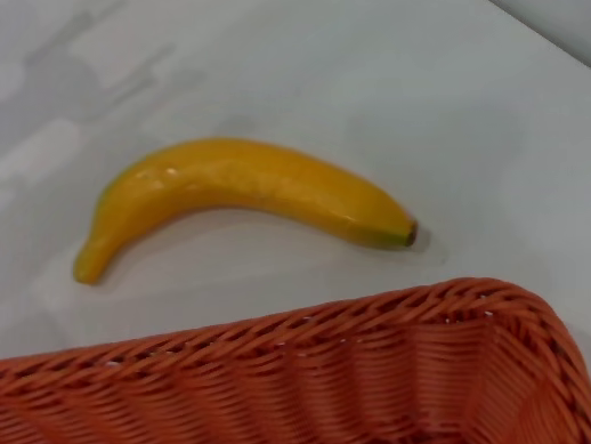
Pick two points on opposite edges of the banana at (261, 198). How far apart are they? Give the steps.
Physical span ≈ 15.8 cm
Endpoints: (94, 218), (375, 185)
Span in pixels = √((375 − 94)² + (218 − 185)²) = 283 px
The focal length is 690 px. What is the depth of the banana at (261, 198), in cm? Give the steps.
Depth = focal length × physical span ÷ span in pixels = 690 × 15.8 ÷ 283 = 38.5 cm
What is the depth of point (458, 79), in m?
0.437
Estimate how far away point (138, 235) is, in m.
0.399
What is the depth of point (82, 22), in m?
0.508
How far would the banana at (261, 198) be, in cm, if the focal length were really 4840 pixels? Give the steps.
Depth = focal length × physical span ÷ span in pixels = 4840 × 15.8 ÷ 283 = 270.2 cm
